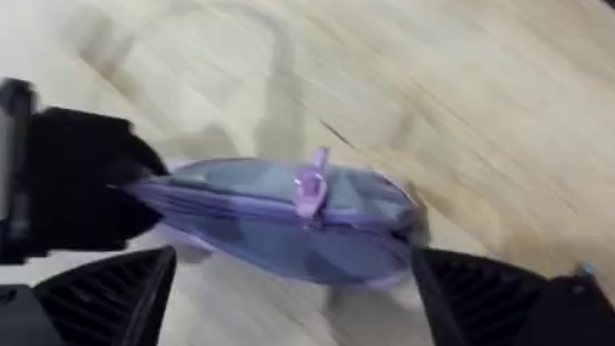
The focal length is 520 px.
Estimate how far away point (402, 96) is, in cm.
39.2
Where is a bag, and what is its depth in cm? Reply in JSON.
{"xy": [316, 220], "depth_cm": 29.5}
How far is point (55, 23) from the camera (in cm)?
50.8
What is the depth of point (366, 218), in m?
0.290
